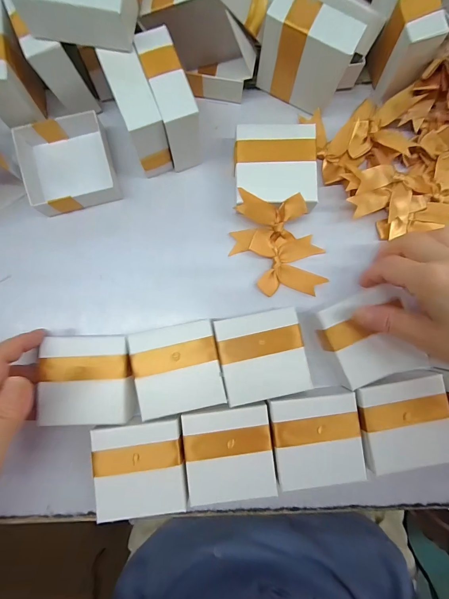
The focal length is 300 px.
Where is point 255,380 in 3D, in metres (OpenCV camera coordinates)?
(0.026, 0.066, 0.248)

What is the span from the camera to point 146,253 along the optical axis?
0.28 m

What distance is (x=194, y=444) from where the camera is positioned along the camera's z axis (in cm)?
24.4

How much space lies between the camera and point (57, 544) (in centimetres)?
59.1

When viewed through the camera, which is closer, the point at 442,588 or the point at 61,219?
the point at 61,219

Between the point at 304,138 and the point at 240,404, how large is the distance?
0.23 meters

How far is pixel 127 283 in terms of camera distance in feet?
0.93

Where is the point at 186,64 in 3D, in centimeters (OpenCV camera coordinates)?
(-3.6, -22.4, 28.7)

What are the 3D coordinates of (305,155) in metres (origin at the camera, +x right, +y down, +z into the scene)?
(0.070, -0.124, 0.261)

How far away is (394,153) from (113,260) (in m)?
0.28

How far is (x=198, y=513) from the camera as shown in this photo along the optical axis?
0.863 ft

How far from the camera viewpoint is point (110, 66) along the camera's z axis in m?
0.21

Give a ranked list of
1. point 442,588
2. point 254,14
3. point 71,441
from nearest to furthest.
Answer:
point 254,14, point 71,441, point 442,588

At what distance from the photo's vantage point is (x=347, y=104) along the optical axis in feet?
0.99

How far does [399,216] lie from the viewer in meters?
0.27

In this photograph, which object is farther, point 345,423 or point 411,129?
point 411,129

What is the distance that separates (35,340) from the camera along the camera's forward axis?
23.8cm

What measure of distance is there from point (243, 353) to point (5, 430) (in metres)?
0.17

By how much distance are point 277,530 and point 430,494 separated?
143 mm

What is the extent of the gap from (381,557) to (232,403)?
233 mm

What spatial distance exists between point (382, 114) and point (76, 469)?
41.9cm

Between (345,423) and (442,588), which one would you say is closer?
(345,423)

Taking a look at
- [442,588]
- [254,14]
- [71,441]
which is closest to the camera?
[254,14]
